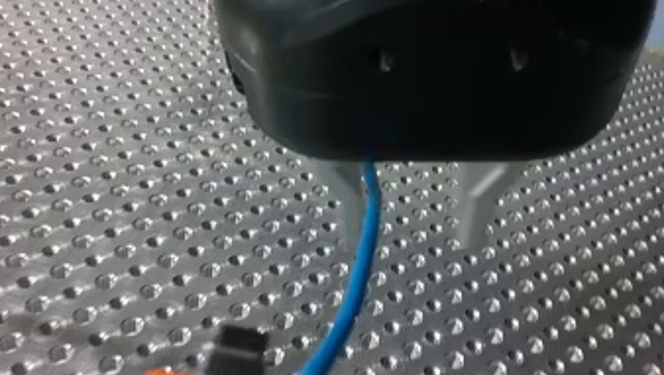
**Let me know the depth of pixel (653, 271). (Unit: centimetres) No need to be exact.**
35

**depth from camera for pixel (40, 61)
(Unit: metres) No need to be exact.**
0.41

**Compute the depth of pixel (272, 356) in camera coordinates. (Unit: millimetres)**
257

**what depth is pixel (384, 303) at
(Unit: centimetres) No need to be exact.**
29

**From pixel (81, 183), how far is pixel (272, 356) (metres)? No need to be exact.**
0.15

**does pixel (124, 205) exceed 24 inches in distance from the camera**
no

